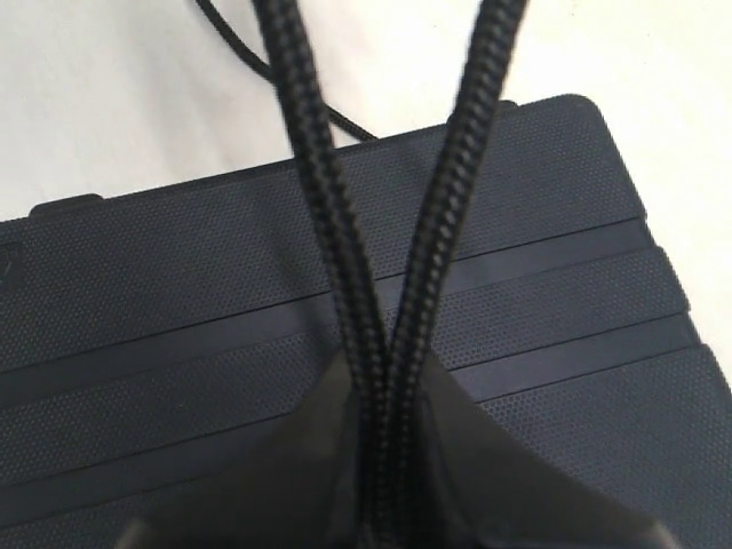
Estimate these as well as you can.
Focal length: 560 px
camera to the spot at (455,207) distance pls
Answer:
3.2 in.
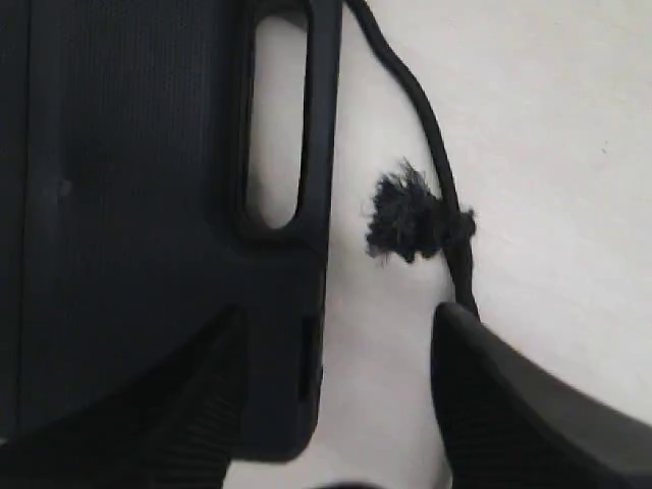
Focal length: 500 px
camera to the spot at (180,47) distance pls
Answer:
6.9 in.
